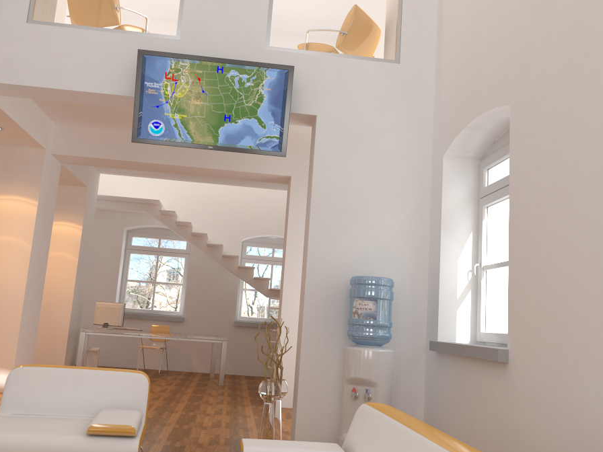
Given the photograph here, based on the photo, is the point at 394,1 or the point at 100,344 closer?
the point at 394,1

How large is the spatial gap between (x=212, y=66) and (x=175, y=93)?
411 millimetres

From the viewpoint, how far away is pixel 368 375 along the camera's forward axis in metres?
4.82

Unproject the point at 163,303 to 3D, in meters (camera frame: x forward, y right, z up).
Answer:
(13.43, -3.11, -1.76)

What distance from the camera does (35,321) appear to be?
7669 millimetres

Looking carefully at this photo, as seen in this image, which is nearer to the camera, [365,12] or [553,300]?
[553,300]

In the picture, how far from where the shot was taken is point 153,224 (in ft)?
38.1

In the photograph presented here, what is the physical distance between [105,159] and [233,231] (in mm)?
4266

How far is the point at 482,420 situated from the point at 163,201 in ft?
28.7

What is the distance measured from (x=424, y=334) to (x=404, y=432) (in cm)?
287

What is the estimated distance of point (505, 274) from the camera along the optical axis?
17.2 ft

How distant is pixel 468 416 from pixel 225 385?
5.86 meters

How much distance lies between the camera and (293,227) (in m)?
7.89

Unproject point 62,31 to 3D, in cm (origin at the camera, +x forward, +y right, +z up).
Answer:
(543, -220, 179)

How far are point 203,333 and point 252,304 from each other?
94.5 inches

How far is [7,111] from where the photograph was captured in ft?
20.2

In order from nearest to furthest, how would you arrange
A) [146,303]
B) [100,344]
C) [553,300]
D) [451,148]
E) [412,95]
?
[553,300], [451,148], [412,95], [100,344], [146,303]

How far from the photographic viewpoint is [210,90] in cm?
530

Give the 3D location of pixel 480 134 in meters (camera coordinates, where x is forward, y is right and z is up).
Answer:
(4.98, 1.48, 0.76)

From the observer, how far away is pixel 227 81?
5308mm

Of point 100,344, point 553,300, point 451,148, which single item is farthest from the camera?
point 100,344

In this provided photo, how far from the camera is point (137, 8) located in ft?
18.3
